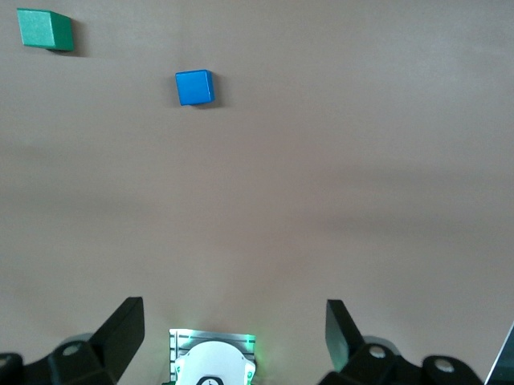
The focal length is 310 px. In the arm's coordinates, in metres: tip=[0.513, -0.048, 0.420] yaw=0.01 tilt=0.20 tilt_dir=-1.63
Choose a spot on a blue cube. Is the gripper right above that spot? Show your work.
Blue cube: at (195, 86)
Where the gripper would land: (253, 154)
Gap right in the image ≈ -0.087 m
Gap up in the image ≈ 0.119 m
Image right, in the arm's axes = (cos(yaw), sin(yaw)) = (cos(0.01), sin(0.01)) = (1.000, 0.010)
Image up, in the arm's axes = (-sin(yaw), cos(yaw)) = (-0.010, 1.000)
Move = gap right · image right + gap up · image up = -0.087 · (1.000, 0.010) + 0.119 · (-0.010, 1.000) = (-0.088, 0.118) m
New position = tip + move = (0.513, -0.048) + (-0.088, 0.118) = (0.425, 0.070) m
Length of the move = √((-0.088)² + 0.118²) = 0.147 m
Lined up (within 0.02 m)? 0.147 ≥ 0.02, so no
